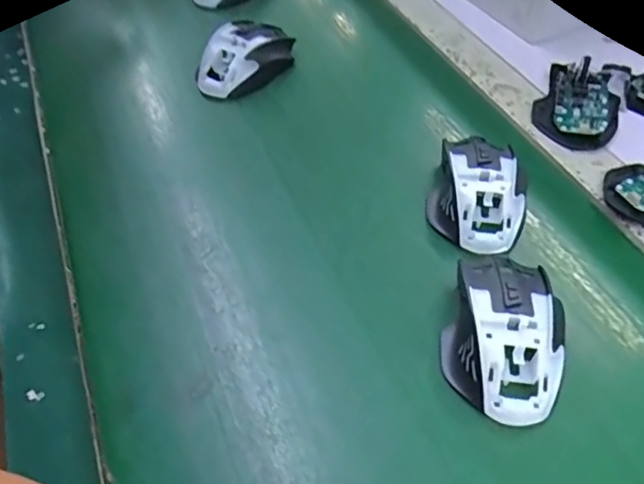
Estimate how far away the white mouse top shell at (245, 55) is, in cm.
54.9
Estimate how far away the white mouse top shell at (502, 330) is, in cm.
34.4
